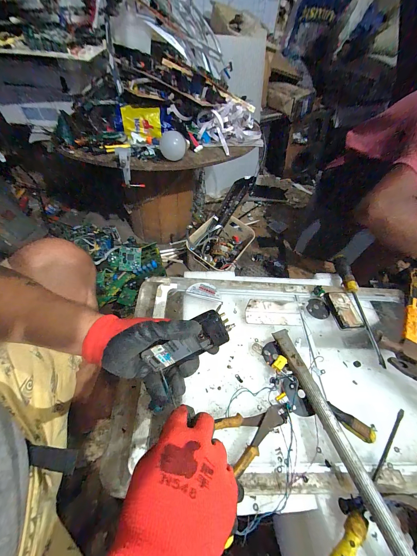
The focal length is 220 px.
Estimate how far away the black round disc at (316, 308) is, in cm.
54.9
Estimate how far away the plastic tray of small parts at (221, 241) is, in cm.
96.0
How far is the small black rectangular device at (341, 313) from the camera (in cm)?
53.1
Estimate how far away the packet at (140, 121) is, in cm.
59.8
